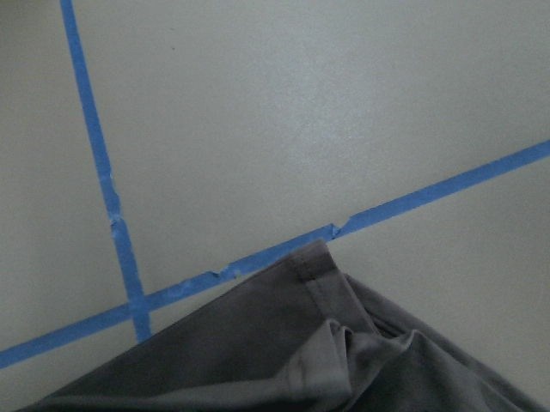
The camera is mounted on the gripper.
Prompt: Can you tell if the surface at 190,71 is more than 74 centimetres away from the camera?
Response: no

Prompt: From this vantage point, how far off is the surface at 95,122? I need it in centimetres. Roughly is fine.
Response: 29

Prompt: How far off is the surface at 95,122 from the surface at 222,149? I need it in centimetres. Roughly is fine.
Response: 10

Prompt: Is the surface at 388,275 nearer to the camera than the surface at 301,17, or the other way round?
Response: surface at 388,275

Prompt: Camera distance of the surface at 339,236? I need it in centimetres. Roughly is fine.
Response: 24

